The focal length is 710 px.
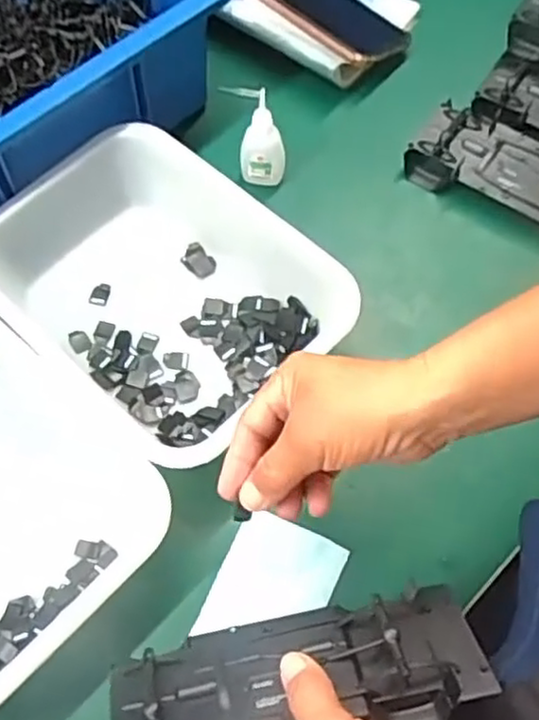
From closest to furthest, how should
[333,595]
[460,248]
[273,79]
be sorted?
[333,595]
[460,248]
[273,79]

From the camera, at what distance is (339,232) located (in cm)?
58.7

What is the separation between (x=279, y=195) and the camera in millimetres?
597

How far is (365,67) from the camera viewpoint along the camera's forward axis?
2.089 ft

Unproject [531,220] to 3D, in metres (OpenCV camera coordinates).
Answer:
(0.201, -0.106, 0.572)

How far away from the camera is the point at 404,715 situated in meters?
0.353

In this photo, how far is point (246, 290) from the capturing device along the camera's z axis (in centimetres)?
55.2

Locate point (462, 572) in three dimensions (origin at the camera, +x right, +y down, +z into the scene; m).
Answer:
(0.126, 0.138, 0.463)

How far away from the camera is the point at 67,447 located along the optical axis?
0.503 metres

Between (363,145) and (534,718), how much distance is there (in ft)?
1.525

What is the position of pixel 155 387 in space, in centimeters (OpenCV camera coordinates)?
(-8.3, 2.0, 51.5)

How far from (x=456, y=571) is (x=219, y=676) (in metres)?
0.179

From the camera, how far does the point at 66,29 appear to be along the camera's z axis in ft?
1.969

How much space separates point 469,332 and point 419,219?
0.886 feet

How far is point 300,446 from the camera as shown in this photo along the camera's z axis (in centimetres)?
35.1

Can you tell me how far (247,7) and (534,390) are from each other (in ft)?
1.533

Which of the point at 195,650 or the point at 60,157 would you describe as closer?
the point at 195,650

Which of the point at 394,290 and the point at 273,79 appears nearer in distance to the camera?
the point at 394,290

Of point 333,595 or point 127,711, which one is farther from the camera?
point 333,595

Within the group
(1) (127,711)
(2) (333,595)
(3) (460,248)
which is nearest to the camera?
(1) (127,711)

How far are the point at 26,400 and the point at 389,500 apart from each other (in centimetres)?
27.0

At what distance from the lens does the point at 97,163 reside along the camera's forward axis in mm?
554

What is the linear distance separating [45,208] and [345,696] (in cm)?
39.9
